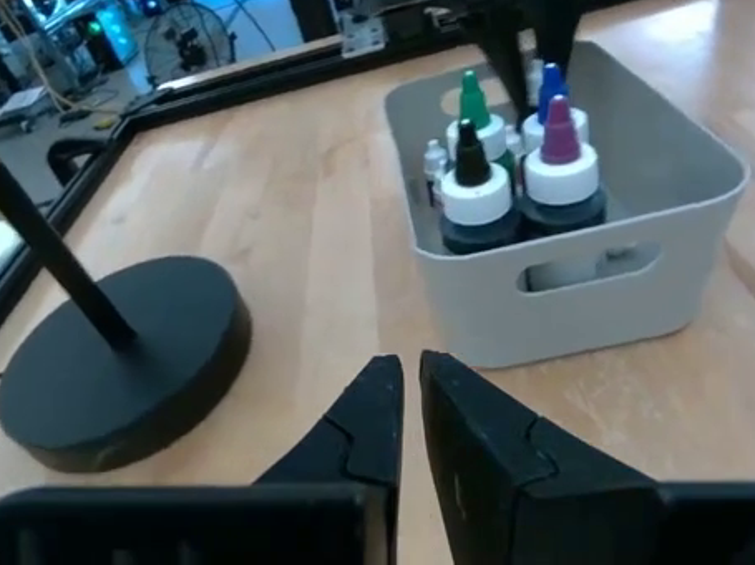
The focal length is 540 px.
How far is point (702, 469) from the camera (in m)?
0.207
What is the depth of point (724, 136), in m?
0.361
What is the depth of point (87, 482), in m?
0.291
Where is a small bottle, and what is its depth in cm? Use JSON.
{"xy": [480, 222], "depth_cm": 21.8}
